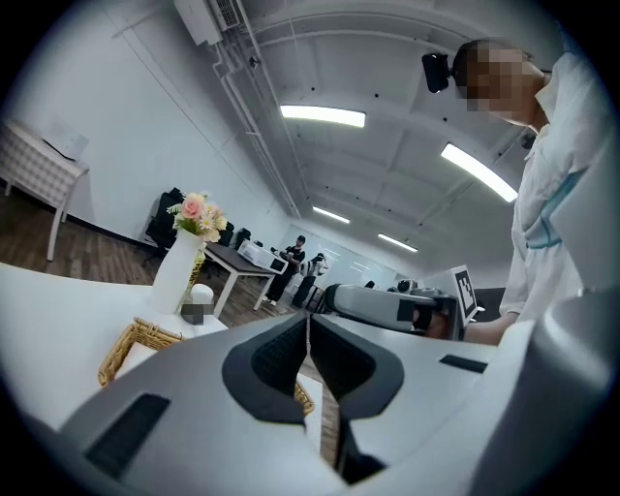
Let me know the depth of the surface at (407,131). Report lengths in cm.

Depth: 179.1 cm.

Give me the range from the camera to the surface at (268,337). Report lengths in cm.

About 7.6 cm.

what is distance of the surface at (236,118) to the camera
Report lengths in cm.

The camera is 208.5 cm from the surface at (236,118).

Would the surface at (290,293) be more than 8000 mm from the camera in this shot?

no

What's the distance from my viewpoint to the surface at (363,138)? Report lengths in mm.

2374 mm, roughly.

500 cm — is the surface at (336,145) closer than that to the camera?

yes

